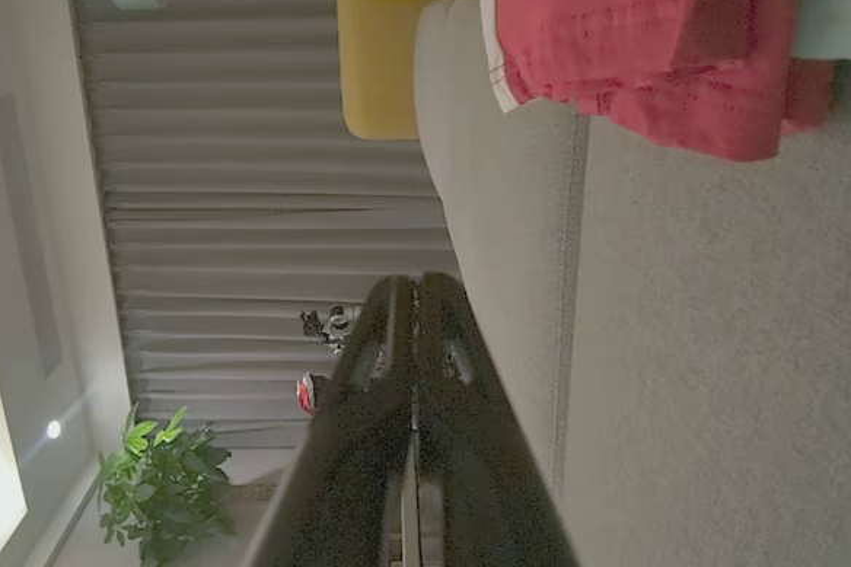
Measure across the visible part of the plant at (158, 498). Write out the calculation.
True size ≈ 57.7 cm
Endpoints: (102, 498), (219, 498)
Size in pixels = 219 - 102 = 117 px
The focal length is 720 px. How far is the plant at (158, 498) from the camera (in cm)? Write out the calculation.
Distance = focal length · true size / size in pixels = 720 · 57.7 / 117 = 355.1 cm
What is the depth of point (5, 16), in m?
3.510
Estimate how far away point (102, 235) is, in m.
3.966
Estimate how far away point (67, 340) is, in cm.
408.6
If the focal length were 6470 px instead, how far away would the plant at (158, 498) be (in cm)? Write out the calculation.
Distance = focal length · true size / size in pixels = 6470 · 57.7 / 117 = 3190.8 cm
